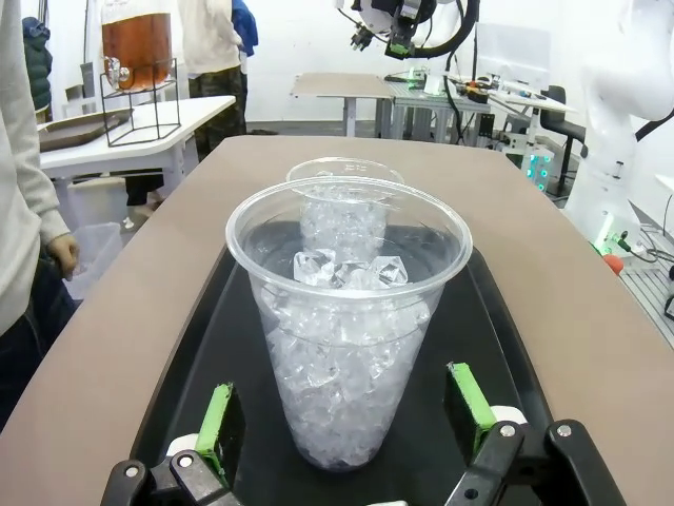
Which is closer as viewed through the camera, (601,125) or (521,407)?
(521,407)

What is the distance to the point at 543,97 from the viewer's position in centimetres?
219.2

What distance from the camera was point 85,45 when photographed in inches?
109.80

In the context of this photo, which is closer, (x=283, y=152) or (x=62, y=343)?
(x=62, y=343)

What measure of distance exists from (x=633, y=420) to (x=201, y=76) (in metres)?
2.20

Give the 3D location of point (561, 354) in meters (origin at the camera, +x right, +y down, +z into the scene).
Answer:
(0.189, 0.071, 0.291)

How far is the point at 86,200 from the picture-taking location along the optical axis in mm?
2272

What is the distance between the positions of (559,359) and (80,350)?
0.41 m

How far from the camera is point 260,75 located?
11.652ft

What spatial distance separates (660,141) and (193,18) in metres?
3.51

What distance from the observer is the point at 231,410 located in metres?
0.12

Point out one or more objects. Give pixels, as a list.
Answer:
- black wire stand (138,99)

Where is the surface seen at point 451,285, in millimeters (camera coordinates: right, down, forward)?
(102, 11, 359)

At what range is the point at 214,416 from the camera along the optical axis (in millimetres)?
110

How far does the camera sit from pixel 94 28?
2.71 metres

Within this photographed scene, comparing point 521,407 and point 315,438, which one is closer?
point 315,438

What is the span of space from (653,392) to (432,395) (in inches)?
8.60

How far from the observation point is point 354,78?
2.56 m
